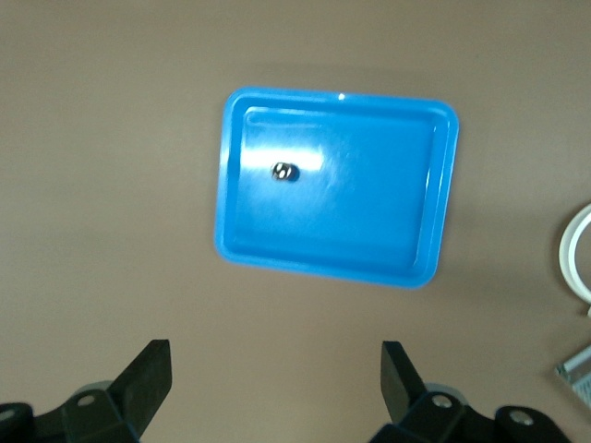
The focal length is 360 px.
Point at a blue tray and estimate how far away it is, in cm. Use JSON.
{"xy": [369, 212], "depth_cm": 54.2}
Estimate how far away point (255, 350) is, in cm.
59.6
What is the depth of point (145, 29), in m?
0.557
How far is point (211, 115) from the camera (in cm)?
55.9
